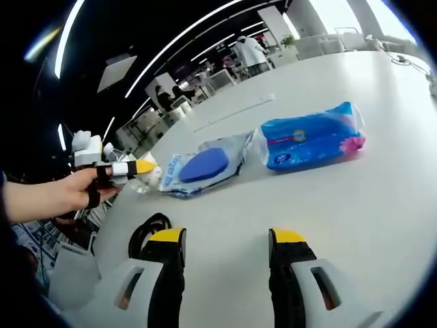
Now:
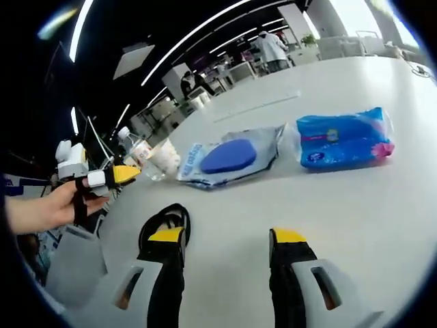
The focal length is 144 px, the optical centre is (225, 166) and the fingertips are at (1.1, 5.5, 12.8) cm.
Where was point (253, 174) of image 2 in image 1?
[224, 180]
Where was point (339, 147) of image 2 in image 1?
[306, 146]
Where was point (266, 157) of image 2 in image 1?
[236, 163]
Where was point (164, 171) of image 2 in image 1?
[147, 183]
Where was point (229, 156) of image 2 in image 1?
[204, 164]
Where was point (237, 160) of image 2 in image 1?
[211, 168]
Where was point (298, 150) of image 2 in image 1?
[265, 154]
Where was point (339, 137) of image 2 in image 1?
[306, 137]
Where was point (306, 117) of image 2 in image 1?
[270, 121]
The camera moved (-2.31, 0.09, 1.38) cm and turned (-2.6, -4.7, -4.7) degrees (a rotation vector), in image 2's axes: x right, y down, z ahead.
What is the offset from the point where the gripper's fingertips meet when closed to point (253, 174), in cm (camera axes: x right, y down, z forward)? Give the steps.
Same point in image 1: (224, 180)
Lens distortion: small
Corrected for the turn = (224, 180) rotated by (2.6, 4.7, 4.7) degrees = (235, 174)
Shift in x = 235 − 253 = -18 px
Pixels from centre = 235 − 225 = 10 px
Depth = (focal length × move right − pixels from centre × move ahead) ÷ shift = (144 × (-2.31) − 10 × 1.38) ÷ (-18) = (-332.64 − 13.8) ÷ (-18) = -346.44 ÷ (-18) = 19.2 cm
Right of the camera = (x − centre x) × depth ÷ focal length = (253 − 225) × 19.2 ÷ 144 = 3.7 cm
Down from the camera = (y − centre y) × depth ÷ focal length = (174 − 166) × 19.2 ÷ 144 = 1.1 cm
From the fingertips = (right, down, depth) − fingertips = (3.7, 1.1, 19.2) − (1.1, 5.5, 12.8) = (2.6, -4.4, 6.4) cm
Is that point where the fingertips would close? no
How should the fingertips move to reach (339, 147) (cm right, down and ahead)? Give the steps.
Same point in image 1: (306, 146)
Lens distortion: too large to triangulate
Estimated depth ≈ 13.5 cm
Right of the camera ≈ 13.9 cm
Down from the camera ≈ -2.4 cm
From the fingertips = (right, down, depth) − fingertips = (13.9, -2.4, 13.5) − (1.1, 5.5, 12.8) = (12.8, -7.9, 0.7) cm
Is that point where the fingertips would close? no
